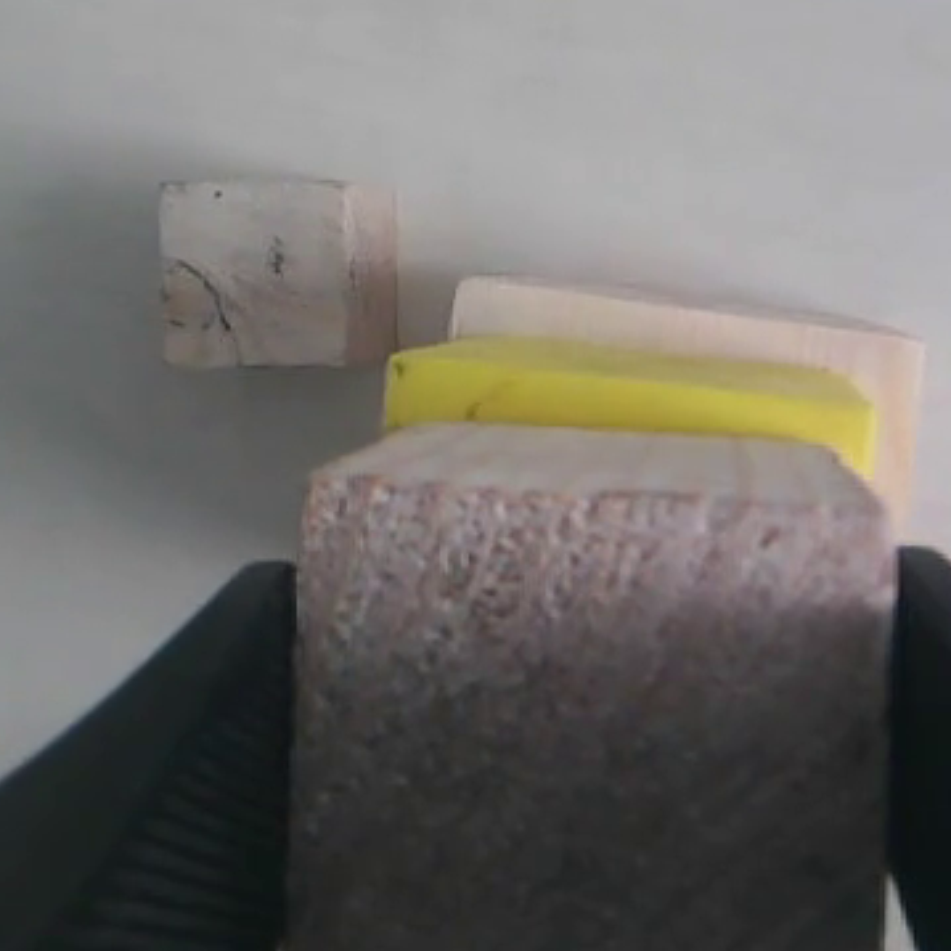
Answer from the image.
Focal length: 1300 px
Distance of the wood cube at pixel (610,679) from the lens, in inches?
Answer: 3.7in.
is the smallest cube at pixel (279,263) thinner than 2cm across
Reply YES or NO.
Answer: NO.
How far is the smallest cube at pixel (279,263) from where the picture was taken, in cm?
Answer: 27.4cm.
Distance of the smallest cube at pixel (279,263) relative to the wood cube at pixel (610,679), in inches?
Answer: 7.6in.
